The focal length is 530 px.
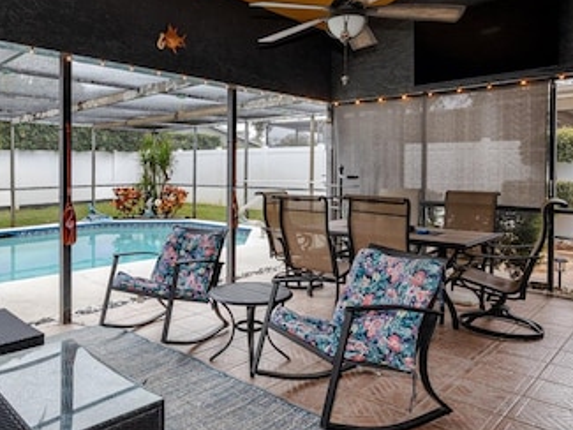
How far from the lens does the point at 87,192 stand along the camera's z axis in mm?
12645

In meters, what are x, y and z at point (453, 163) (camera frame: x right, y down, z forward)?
(1.87, -0.58, 6.61)

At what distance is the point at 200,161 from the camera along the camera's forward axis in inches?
547

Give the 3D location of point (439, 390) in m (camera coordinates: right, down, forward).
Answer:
(0.91, 1.09, 3.41)

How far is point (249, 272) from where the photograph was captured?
22.2ft

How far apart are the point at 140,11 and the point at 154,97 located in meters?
3.52

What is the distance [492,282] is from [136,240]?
23.9 feet

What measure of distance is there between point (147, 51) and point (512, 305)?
4333 mm

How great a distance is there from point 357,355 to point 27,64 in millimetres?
4677

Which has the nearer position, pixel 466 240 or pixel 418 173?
pixel 466 240

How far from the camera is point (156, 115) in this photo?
9952mm

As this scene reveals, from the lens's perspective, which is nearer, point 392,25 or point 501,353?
point 501,353

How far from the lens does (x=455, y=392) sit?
134 inches

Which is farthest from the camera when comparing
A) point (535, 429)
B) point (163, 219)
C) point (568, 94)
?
point (163, 219)

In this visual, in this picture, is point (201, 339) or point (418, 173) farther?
point (418, 173)

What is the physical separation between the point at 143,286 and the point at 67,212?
96 cm

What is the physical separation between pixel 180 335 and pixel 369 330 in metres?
1.65

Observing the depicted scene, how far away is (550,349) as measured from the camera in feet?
14.1

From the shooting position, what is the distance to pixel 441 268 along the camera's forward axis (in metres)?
3.09

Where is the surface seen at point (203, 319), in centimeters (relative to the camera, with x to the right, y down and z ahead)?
(-75, 93, 456)

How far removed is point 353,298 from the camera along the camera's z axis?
3.42 metres

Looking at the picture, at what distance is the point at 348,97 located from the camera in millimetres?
7330

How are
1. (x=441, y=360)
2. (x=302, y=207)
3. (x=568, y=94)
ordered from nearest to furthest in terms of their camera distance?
(x=441, y=360)
(x=302, y=207)
(x=568, y=94)
